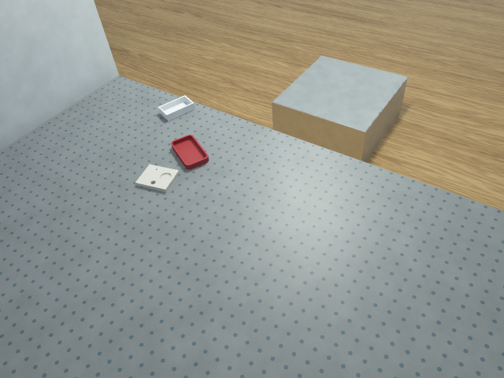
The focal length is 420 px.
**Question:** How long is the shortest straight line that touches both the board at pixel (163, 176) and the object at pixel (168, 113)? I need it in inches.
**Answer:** roughly 8 in

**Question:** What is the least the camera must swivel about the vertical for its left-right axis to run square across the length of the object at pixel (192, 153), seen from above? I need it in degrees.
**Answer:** roughly 25 deg

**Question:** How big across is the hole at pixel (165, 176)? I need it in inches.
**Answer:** roughly 1 in

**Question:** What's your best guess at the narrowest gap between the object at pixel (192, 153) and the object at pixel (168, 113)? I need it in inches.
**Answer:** roughly 5 in

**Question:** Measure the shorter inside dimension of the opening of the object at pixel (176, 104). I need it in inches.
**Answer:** roughly 2 in

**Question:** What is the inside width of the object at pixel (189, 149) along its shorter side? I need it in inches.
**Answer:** roughly 2 in

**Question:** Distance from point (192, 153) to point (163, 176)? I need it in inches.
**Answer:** roughly 4 in

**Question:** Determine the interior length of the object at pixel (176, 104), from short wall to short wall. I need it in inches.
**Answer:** roughly 3 in

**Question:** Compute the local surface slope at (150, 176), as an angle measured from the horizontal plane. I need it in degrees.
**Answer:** roughly 1 deg

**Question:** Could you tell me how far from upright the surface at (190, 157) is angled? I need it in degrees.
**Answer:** roughly 90 deg

